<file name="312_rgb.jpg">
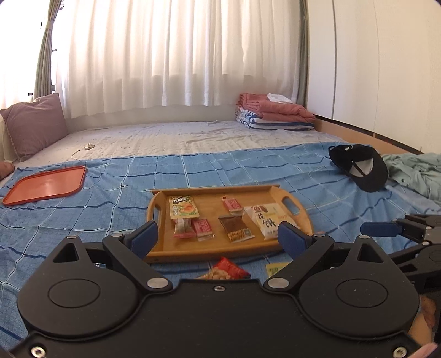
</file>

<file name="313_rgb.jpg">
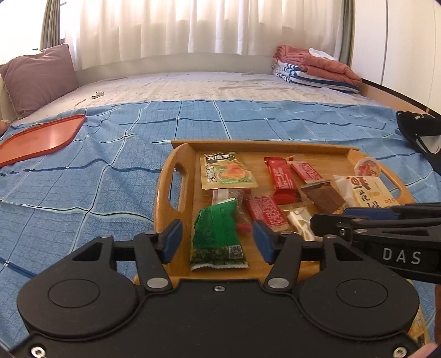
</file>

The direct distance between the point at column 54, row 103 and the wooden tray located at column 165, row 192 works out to 1128 mm.
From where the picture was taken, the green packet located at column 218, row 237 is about 177 mm away.
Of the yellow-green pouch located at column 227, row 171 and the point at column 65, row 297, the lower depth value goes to the point at column 65, row 297.
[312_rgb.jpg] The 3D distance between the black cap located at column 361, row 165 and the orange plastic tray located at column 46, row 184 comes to 1306 mm.
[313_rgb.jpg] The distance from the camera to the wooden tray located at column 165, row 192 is 208 mm.
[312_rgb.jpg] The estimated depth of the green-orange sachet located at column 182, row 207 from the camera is 491 mm.
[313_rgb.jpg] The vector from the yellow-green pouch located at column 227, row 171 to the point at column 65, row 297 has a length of 247 mm.
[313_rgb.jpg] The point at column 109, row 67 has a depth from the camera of 1215 mm.
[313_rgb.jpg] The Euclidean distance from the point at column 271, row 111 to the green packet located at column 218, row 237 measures 484 mm.
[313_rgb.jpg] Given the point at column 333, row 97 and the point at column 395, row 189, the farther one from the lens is the point at column 333, row 97.
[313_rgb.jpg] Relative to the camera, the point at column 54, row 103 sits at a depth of 818 mm.
